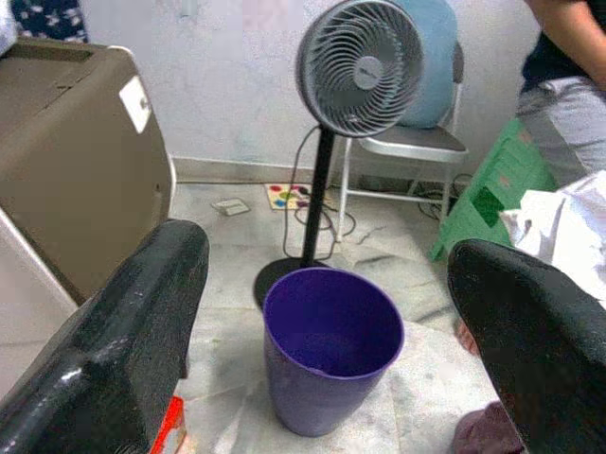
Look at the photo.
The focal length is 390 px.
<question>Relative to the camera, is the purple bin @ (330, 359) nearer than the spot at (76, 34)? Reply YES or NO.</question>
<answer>YES</answer>
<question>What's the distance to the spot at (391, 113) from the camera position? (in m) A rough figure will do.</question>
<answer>Estimated at 0.79 metres.</answer>
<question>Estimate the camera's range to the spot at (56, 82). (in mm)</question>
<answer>Depth: 361 millimetres.</answer>
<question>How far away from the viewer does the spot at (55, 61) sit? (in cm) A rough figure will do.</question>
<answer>It's about 46 centimetres away.</answer>
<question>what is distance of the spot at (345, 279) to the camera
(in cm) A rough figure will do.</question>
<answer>Looks like 85 centimetres.</answer>
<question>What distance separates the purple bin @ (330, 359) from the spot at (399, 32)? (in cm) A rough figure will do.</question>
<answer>Roughly 73 centimetres in a straight line.</answer>
